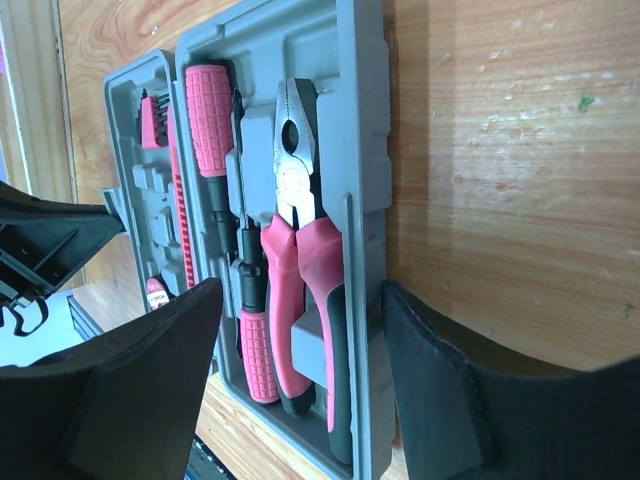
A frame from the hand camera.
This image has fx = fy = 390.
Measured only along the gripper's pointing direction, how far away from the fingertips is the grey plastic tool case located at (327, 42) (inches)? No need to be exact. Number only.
3
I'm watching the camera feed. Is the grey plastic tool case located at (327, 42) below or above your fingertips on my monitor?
above
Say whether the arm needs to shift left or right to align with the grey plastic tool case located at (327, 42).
right
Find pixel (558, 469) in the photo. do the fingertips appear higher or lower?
higher
